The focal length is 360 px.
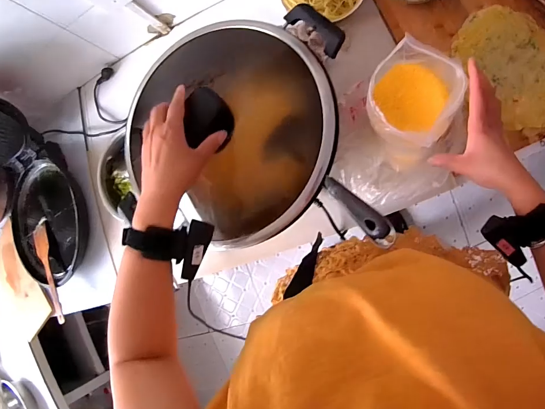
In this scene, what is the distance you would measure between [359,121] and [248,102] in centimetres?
19.2

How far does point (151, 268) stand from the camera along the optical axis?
37.0cm

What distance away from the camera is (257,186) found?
0.565 meters

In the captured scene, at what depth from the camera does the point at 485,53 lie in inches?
21.24

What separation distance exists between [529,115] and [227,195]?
0.577m

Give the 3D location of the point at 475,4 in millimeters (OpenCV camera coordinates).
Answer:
(407, -405, 547)

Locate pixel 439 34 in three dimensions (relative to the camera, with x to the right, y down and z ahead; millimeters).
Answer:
(329, -337, 591)

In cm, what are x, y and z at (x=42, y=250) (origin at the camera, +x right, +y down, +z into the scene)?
(-63.1, 13.8, 81.4)

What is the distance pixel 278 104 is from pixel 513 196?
1.312 ft

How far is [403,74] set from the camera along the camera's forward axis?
46.7 cm

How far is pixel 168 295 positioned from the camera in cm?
38.5

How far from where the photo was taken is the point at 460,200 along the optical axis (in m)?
1.235

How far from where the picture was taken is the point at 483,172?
0.355 meters

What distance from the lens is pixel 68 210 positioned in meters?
0.822

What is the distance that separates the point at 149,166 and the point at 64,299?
0.749 metres

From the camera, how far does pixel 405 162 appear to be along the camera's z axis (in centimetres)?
57.7

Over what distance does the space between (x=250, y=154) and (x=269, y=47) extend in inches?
9.99

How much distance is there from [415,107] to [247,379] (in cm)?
42.2
